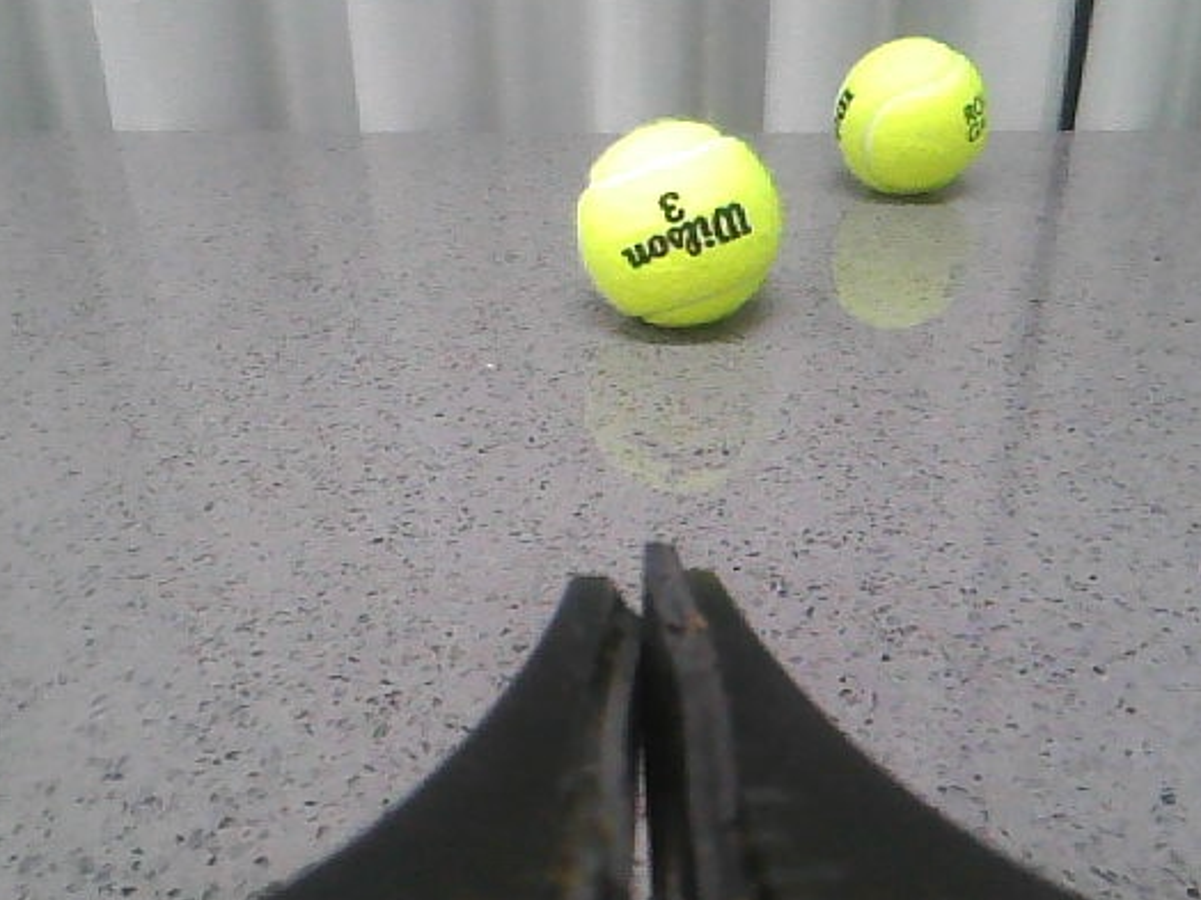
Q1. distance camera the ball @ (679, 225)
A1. 36.4 cm.

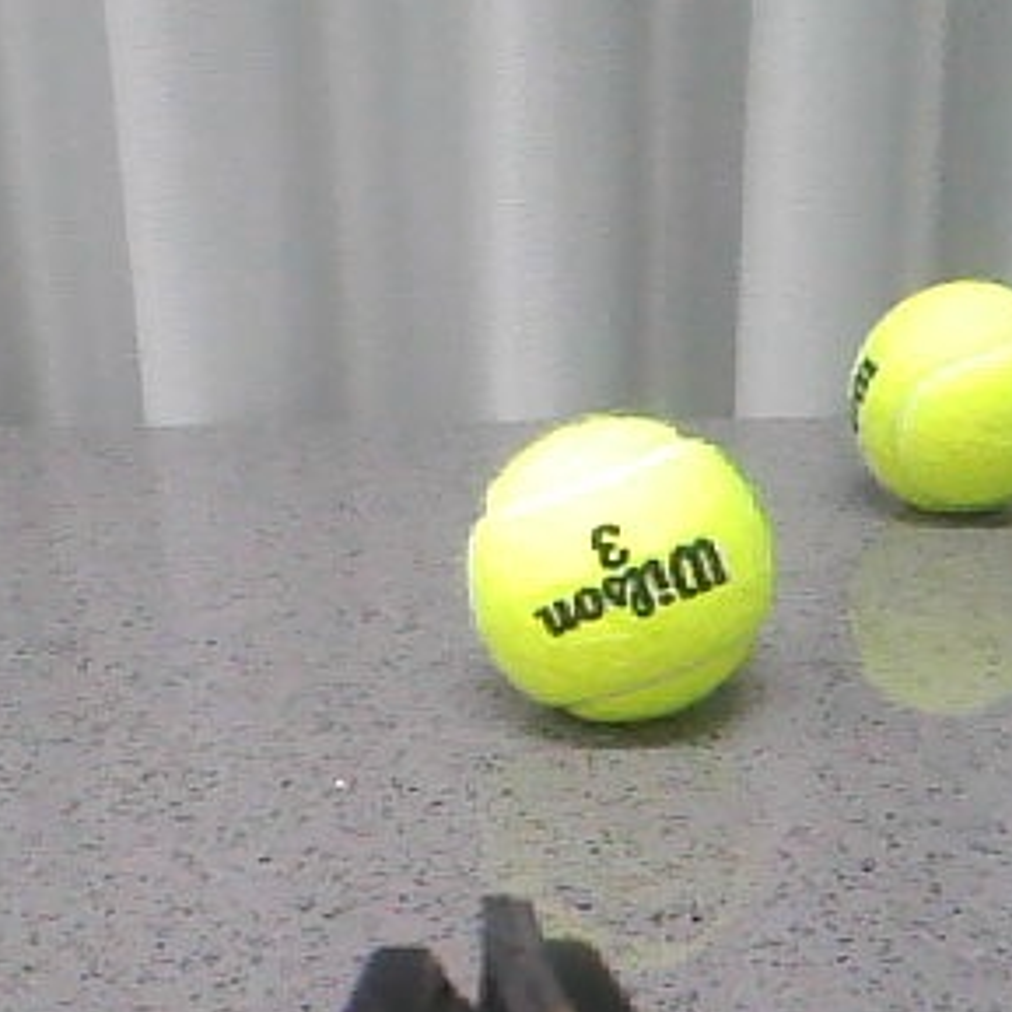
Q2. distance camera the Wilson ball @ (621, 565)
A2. 37.4 cm.

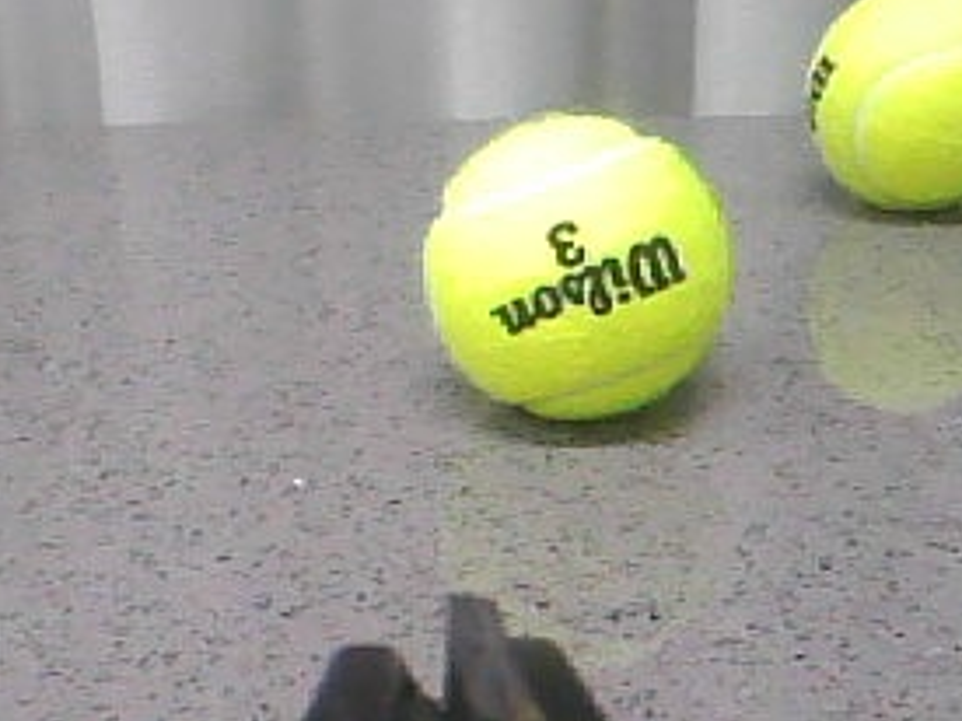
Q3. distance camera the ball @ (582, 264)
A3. 37.4 cm.

